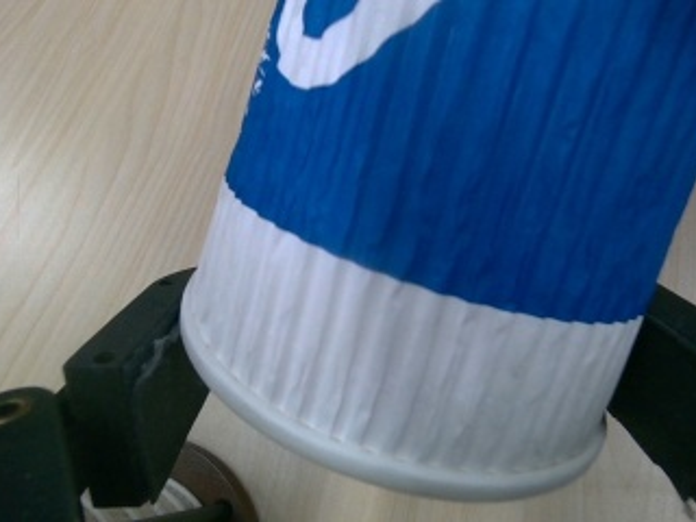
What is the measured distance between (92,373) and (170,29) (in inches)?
12.77

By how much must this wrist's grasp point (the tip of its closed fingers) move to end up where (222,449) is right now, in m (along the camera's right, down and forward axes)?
(-0.066, 0.077, 0.095)

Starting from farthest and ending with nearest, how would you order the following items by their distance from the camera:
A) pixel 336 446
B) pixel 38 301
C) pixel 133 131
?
1. pixel 133 131
2. pixel 38 301
3. pixel 336 446

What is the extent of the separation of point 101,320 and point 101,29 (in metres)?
0.220

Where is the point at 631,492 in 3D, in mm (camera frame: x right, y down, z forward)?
(113, 93, 186)

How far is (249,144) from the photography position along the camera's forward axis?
0.064m

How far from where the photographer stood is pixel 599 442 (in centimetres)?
7.4

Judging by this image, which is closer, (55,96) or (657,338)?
(657,338)

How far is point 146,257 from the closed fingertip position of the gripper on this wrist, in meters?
0.182

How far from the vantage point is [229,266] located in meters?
0.066

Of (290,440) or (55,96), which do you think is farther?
(55,96)

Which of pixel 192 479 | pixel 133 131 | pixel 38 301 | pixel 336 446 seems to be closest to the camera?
pixel 336 446

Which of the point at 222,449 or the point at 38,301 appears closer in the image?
the point at 222,449

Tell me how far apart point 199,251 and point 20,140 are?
0.152 meters

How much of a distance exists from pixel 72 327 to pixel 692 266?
0.306 m

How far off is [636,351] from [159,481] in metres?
0.082

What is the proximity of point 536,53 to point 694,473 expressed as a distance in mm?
68

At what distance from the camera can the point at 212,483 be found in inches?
7.52

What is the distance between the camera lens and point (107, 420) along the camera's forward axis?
0.218ft

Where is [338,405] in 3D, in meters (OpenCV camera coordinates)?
(-0.001, 0.019, 0.060)

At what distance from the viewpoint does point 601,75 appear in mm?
51

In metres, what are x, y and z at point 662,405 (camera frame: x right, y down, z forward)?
(0.052, 0.024, 0.077)

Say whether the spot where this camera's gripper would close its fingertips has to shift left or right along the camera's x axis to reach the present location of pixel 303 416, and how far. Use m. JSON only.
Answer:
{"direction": "left", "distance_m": 0.017}

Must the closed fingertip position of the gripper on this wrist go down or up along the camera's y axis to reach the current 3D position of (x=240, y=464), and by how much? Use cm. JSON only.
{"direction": "down", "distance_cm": 8.2}

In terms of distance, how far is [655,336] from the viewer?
77 mm

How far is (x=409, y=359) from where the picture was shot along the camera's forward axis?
58 mm

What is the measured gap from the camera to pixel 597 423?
0.072 metres
